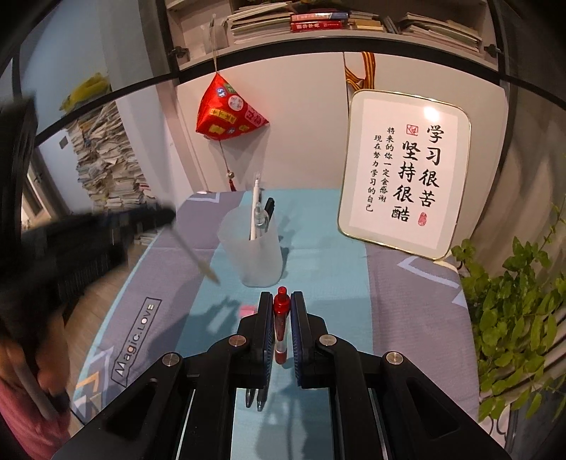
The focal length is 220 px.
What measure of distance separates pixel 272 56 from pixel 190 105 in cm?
30.2

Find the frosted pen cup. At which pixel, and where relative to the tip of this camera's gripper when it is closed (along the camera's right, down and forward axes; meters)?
[255, 255], offset (-0.032, -0.020, 0.128)

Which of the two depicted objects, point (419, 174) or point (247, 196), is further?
point (247, 196)

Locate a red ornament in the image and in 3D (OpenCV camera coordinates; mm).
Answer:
(226, 113), at (-134, -315, 460)

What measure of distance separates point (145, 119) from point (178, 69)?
0.202 meters

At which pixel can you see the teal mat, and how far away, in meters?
(318, 255), 0.331 meters

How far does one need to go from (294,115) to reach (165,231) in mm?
453

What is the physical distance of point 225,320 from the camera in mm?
273

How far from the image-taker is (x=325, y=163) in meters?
0.620

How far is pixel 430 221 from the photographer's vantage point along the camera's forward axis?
0.268m

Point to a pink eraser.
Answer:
(248,311)

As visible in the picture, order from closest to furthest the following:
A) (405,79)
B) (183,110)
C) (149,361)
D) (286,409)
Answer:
(286,409), (149,361), (405,79), (183,110)

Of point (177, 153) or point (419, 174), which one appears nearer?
point (419, 174)

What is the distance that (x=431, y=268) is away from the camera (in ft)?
0.895

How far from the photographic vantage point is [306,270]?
315 millimetres

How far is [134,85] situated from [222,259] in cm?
52.6

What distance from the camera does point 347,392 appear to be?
5.1 cm

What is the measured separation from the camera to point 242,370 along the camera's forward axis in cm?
6.8

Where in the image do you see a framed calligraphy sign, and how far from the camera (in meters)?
(403, 173), 0.271 meters

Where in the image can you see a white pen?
(255, 209)

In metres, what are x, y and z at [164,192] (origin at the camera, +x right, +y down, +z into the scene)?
(-0.471, -0.196, 0.772)

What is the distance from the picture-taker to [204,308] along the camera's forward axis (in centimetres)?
29.1

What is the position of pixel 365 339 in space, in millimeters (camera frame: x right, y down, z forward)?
(100, 116, 226)
